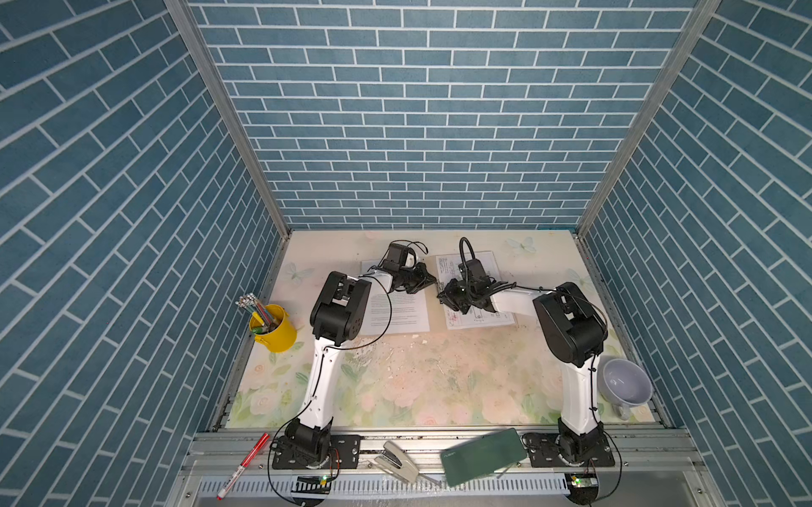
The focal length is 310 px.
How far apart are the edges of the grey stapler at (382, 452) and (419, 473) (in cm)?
9.6
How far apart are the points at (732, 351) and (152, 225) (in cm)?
126.0
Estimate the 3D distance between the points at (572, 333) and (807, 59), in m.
0.63
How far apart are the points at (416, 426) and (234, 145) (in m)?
0.97
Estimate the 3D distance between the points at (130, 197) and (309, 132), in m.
0.50
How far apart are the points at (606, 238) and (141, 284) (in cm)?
133.2
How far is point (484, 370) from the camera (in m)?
0.89
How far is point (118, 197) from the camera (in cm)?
57.9
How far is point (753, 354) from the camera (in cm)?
62.5
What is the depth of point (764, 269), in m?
0.60
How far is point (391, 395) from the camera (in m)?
0.84
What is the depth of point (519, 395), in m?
0.84
